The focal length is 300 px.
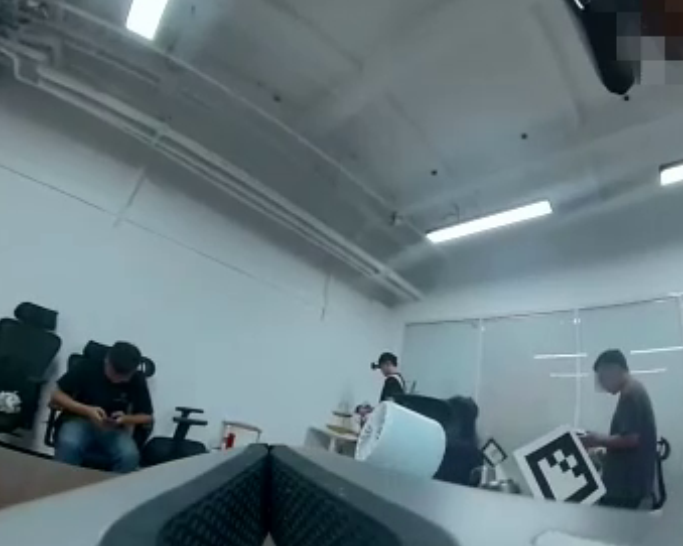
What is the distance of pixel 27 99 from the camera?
5.366 feet

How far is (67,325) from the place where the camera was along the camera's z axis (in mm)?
1695

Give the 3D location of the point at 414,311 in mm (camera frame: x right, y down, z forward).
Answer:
(1093, 560, 4628)

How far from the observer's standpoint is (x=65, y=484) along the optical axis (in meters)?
0.359

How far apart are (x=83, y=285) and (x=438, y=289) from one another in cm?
433.2

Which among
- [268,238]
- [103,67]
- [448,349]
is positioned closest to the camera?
[103,67]

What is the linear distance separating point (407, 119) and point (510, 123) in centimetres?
102.7

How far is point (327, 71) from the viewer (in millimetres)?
2632

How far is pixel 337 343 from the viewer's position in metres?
3.811

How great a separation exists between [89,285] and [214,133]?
198.9 centimetres

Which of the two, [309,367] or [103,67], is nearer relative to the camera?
[103,67]

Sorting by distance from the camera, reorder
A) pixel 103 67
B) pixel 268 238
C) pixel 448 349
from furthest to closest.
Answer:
pixel 448 349 → pixel 268 238 → pixel 103 67

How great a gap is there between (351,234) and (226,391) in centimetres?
257.5

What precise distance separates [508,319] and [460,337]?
0.645 metres

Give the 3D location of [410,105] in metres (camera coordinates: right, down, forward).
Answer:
(0.720, -1.635, 2.908)

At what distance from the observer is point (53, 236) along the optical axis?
5.681 ft

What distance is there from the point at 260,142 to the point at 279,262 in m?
1.404

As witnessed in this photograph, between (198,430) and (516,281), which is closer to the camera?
(198,430)

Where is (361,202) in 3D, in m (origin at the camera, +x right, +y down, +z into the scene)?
(0.254, -0.850, 3.731)

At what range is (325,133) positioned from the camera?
328.5 centimetres

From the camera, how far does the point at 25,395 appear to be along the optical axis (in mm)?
1109

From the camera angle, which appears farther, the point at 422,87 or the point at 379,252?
the point at 379,252

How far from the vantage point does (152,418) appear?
5.043 feet
